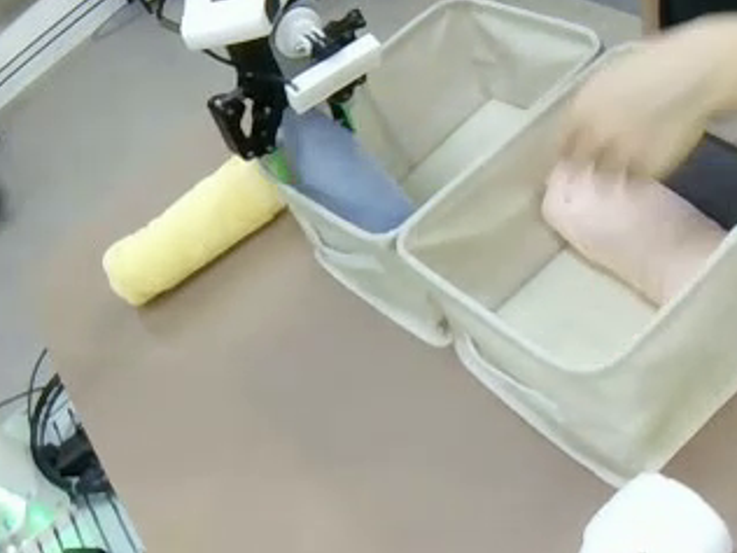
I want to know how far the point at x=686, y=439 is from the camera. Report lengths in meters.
approx. 0.577 m
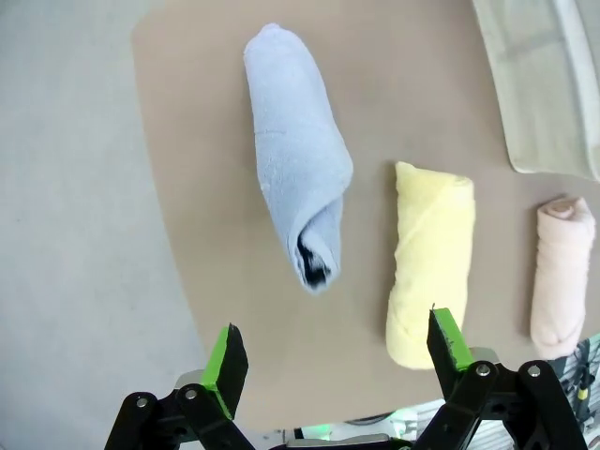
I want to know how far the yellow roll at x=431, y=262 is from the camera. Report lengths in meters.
approx. 0.321 m
